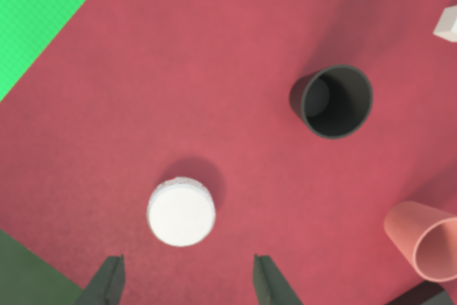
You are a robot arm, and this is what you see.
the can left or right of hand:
left
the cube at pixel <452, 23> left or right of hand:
right
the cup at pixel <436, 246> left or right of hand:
right
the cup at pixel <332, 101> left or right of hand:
right
